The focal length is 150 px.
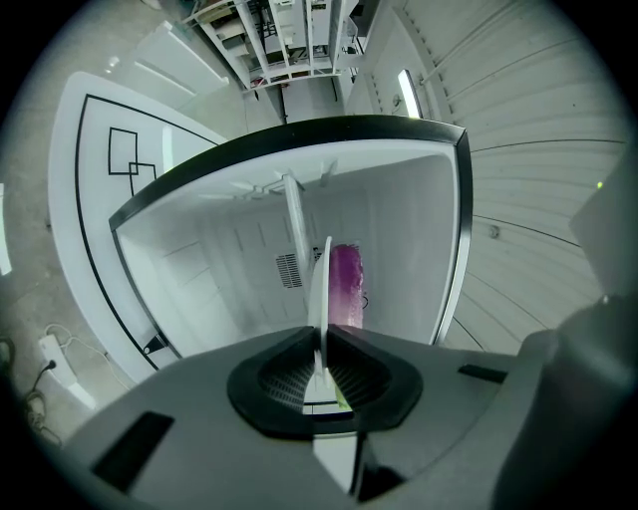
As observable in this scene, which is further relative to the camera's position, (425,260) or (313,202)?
(313,202)

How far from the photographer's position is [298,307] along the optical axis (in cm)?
37.9

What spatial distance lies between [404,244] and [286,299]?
29.9cm

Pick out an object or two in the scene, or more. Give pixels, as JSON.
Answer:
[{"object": "plate", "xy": [322, 290]}, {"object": "eggplant", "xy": [345, 283]}]

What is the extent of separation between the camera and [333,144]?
3.97 inches

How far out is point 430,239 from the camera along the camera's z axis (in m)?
0.151

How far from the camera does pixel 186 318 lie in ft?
0.709

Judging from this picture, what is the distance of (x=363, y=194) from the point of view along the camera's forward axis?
279 millimetres

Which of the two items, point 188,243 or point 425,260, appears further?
point 188,243

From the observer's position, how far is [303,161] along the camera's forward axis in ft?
0.396

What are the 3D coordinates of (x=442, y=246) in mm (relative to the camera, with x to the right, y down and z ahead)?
(129, -7, 134)

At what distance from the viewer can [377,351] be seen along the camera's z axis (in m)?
0.064

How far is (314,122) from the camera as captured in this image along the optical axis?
3.39 inches

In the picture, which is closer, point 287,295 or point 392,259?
point 392,259

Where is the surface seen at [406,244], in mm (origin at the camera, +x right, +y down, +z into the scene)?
(125, -12, 202)

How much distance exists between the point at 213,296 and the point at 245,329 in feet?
0.472

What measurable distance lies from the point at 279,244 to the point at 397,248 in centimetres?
23.4

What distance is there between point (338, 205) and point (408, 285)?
0.195m
